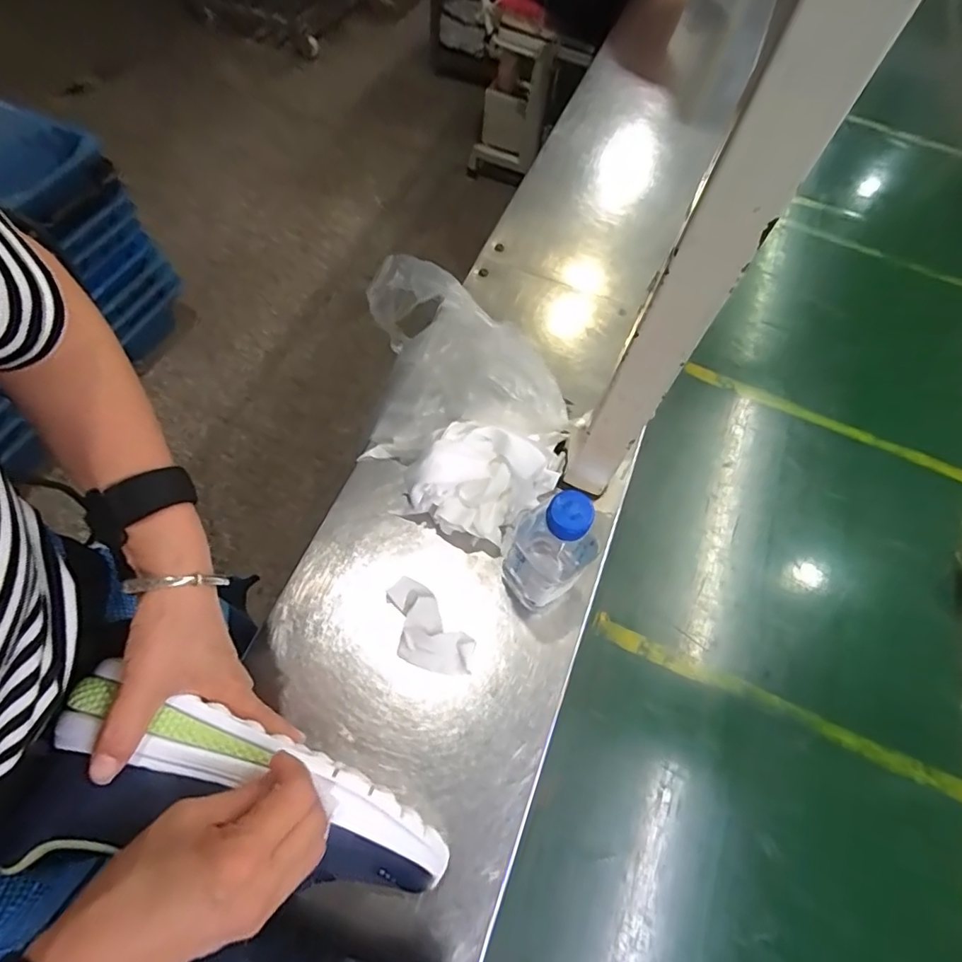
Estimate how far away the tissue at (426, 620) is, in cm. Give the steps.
Edges: (389, 587), (465, 673)
Actual size ~ 10.2 cm
Size in the image = sqrt((465 - 389)**2 + (673 - 587)**2) = 115 px
Focal length ~ 550 px
Depth = focal length * actual size / size in the image = 550 * 10.2 / 115 = 48.8 cm
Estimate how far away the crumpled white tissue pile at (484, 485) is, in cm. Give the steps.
Edges: (521, 435), (443, 533)
Actual size ~ 12.2 cm
Size in the image = sqrt((521 - 443)**2 + (533 - 435)**2) = 125 px
Depth = focal length * actual size / size in the image = 550 * 12.2 / 125 = 53.7 cm
